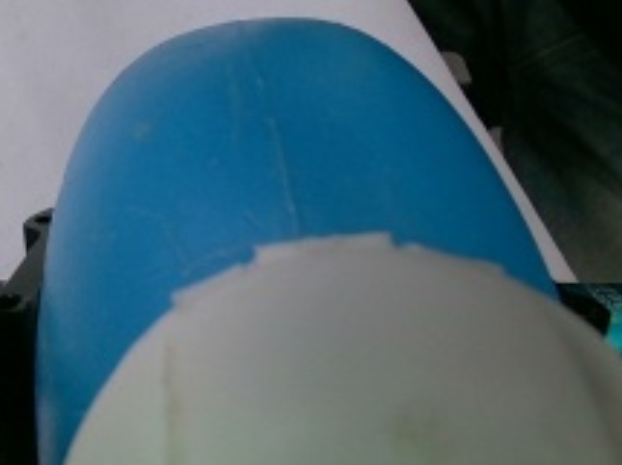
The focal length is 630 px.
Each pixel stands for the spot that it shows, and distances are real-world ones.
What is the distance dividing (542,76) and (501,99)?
3.1 cm

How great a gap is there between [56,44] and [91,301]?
18.9cm

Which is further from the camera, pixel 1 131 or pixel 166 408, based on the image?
pixel 1 131

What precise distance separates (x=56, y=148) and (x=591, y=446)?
0.704 ft

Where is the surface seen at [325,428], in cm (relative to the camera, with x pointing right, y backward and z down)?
(0.1, -6.2, 1.9)

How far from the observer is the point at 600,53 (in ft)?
1.192

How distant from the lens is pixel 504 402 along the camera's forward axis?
0.221 ft

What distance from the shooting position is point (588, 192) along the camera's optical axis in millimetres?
385

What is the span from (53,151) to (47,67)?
0.110ft

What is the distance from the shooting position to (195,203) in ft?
0.274

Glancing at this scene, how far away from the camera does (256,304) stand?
0.072m

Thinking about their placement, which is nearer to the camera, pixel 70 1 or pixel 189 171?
pixel 189 171

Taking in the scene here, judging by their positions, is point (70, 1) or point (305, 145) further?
point (70, 1)

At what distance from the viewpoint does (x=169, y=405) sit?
6.4 centimetres

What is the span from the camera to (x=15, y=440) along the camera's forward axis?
0.093 meters

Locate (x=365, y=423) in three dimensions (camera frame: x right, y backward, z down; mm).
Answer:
(5, -63, 19)

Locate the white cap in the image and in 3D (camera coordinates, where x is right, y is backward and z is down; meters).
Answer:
(386, 420), at (0.007, -0.064, 0.018)

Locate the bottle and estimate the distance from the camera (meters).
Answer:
[273, 160], 0.088 meters

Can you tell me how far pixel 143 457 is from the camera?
6.1cm
